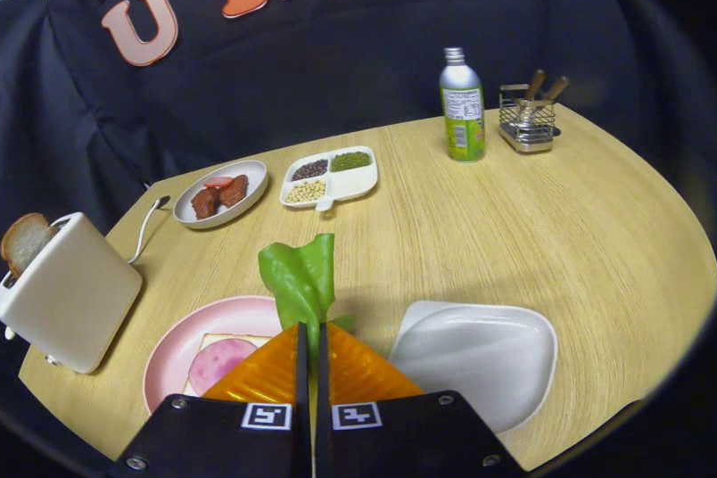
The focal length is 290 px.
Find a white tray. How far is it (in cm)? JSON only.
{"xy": [351, 183], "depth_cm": 42.1}
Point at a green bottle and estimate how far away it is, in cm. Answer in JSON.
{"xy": [462, 95], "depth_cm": 32.4}
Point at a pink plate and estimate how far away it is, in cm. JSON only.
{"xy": [244, 314], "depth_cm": 27.7}
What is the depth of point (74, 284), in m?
0.251
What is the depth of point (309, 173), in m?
0.485
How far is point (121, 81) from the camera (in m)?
0.752
